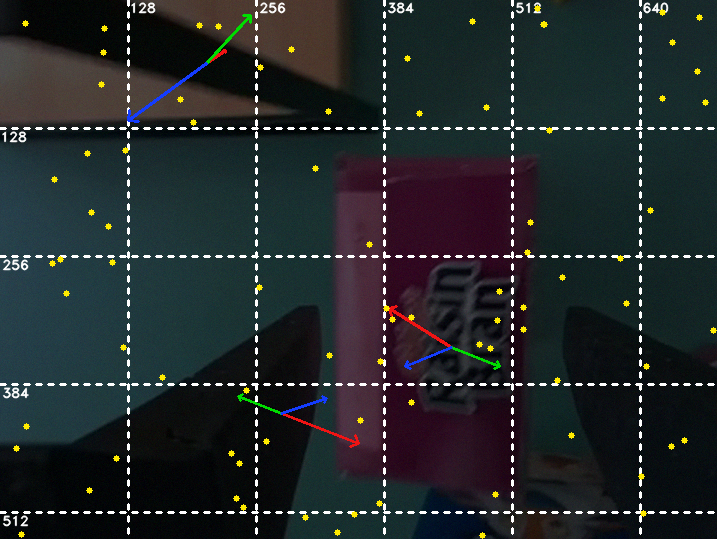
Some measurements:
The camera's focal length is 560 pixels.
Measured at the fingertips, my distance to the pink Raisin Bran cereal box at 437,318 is 0.003 m.
